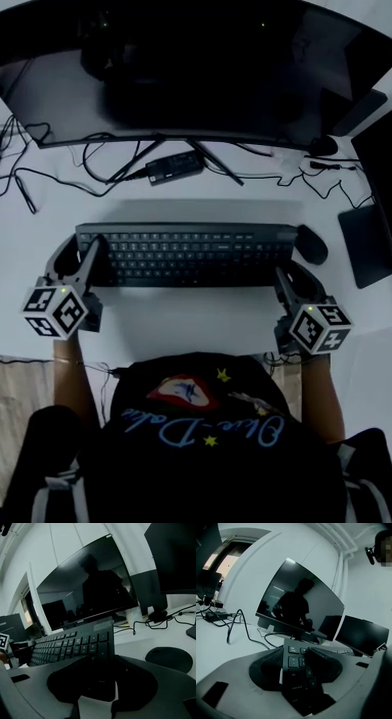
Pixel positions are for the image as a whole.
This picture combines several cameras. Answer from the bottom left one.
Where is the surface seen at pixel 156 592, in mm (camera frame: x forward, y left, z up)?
(330, -323, 156)

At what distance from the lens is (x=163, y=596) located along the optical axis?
1.058 feet

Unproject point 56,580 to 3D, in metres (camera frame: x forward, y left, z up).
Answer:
(0.387, 0.251, 0.241)

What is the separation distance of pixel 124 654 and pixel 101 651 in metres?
0.151

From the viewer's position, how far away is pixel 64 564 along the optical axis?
336 mm

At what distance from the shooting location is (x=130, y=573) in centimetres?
41.8

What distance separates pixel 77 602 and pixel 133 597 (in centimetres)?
27.4

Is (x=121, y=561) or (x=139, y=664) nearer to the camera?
(x=139, y=664)

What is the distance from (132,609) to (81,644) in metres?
0.282

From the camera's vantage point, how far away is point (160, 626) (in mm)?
260

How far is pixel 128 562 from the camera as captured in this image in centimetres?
39.6

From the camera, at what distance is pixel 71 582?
0.360m

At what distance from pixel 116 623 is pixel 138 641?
0.237 m

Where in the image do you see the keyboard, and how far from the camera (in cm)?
(72, 642), 13.0 cm

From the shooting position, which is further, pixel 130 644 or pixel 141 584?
pixel 141 584

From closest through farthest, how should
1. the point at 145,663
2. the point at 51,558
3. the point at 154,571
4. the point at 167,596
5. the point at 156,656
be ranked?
the point at 145,663 → the point at 156,656 → the point at 154,571 → the point at 167,596 → the point at 51,558

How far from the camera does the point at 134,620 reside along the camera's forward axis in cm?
32.0

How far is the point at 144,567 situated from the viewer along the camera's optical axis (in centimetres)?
37.9
